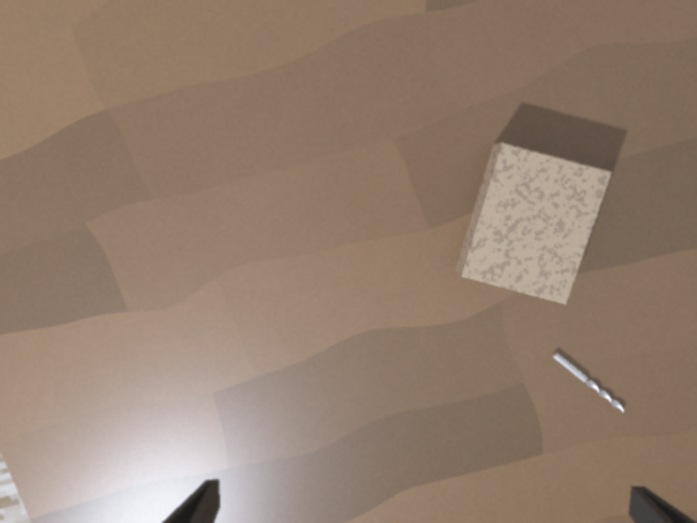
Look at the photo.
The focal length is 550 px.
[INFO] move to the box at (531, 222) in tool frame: Right: 7.3 centimeters, then up: 5.6 centimeters, then forward: 15.7 centimeters.
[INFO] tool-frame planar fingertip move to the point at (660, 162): Right: 14.8 centimeters, then up: 8.7 centimeters.
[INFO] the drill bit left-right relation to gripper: Right.
